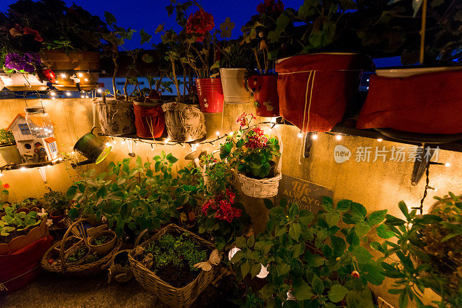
(1) Quick one: is the red fabric planter bag @ [319, 88] under 54 cm wide? Return JSON.
Solution: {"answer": true}
(2) which is deeper the wicker hanging pot @ [265, 182] or the red fabric planter bag @ [319, 88]
Return JSON.
Solution: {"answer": "wicker hanging pot"}
(3) Quick question, how long is the red ceramic pot @ [265, 95]? Report lengths in centimetres. Return JSON.
Solution: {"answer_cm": 14.9}
